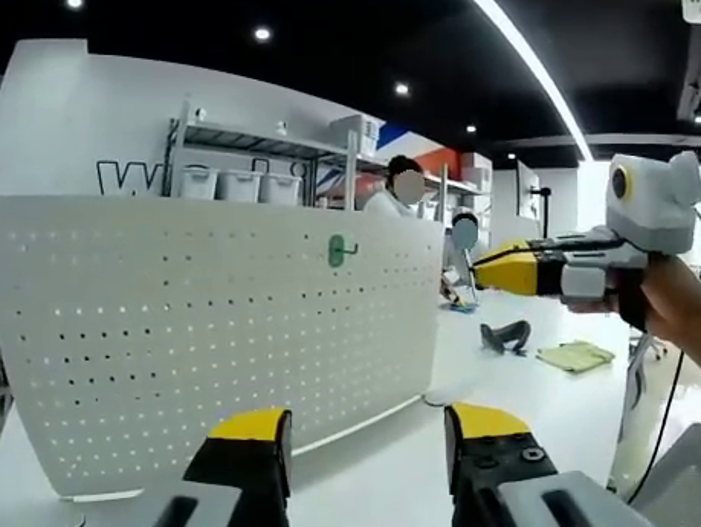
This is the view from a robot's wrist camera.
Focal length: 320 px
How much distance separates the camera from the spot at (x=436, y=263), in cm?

61.7 centimetres.

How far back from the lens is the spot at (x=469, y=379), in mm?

720 millimetres.

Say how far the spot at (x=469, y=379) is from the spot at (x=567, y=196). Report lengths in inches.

208.6 inches.

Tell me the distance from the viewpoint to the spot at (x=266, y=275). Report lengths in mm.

386 millimetres.

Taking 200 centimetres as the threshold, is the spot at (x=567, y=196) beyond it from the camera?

Yes.

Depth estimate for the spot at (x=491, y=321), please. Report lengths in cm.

124.8 centimetres.

